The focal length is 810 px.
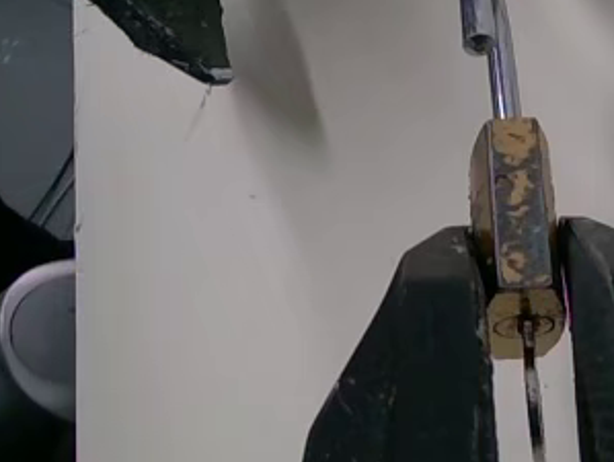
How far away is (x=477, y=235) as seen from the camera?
0.311 ft

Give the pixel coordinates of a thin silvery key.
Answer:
(532, 413)

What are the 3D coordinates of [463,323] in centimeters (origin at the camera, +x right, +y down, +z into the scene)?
(1.4, 0.9, 7.4)

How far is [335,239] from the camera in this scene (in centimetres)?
17.3

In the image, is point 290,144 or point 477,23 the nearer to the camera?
point 477,23

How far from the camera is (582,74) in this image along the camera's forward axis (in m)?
0.154

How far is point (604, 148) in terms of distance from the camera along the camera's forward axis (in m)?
0.146

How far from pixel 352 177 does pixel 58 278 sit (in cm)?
25.0

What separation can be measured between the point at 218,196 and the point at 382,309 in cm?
12.2

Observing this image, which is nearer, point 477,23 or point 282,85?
point 477,23

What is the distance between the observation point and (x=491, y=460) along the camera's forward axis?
6.3cm

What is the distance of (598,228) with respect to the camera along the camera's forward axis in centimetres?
8.8

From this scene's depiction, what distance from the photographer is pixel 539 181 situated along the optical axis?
0.094 meters

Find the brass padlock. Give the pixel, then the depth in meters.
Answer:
(510, 218), 0.092 meters

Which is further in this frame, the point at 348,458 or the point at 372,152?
the point at 372,152

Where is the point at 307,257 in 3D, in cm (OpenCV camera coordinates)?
(0.0, 0.6, 17.5)

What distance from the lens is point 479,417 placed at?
65mm

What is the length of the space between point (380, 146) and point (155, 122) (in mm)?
70

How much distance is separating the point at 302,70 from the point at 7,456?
25.1 centimetres
